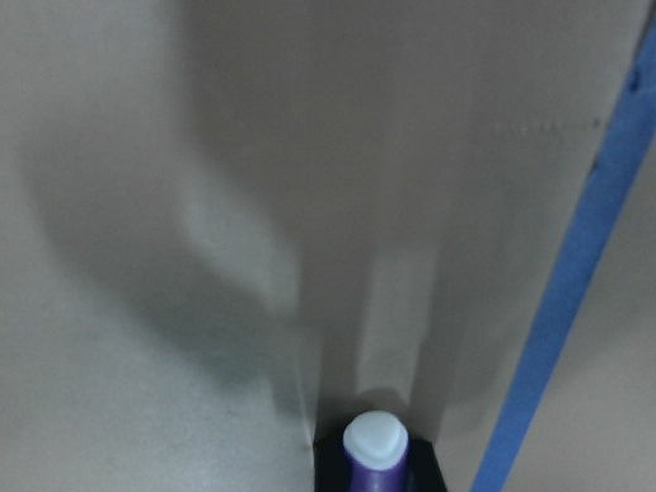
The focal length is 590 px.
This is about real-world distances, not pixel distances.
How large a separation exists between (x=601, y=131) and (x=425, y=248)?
1.92 inches

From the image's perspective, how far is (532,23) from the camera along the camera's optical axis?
4.89 inches

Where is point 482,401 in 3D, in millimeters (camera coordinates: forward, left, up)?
(176, -47, -47)

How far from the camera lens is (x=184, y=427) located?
0.176 m

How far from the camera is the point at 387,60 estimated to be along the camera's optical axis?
12.6cm

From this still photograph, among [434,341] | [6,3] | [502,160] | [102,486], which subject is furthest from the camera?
[102,486]

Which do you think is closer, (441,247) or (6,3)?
(6,3)

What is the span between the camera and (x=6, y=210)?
13.8 centimetres

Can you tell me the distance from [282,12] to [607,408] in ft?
0.481

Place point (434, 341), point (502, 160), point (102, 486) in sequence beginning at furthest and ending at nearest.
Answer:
point (102, 486) → point (434, 341) → point (502, 160)

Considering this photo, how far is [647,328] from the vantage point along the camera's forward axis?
166 mm

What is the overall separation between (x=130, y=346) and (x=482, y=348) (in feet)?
0.322

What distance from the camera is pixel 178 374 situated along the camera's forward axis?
0.544 ft

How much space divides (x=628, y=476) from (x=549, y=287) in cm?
8.0

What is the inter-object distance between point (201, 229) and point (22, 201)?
41 mm

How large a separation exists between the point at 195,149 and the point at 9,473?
0.124 metres

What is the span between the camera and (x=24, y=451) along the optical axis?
0.579 ft

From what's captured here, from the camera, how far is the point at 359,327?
0.528 ft

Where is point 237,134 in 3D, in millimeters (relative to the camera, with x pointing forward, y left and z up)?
(133, 20, 25)

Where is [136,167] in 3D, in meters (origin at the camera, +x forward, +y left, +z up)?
(0.135, 0.044, 0.018)

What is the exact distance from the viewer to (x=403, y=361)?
16.8 centimetres

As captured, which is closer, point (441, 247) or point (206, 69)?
point (206, 69)

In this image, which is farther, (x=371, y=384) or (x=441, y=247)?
(x=371, y=384)
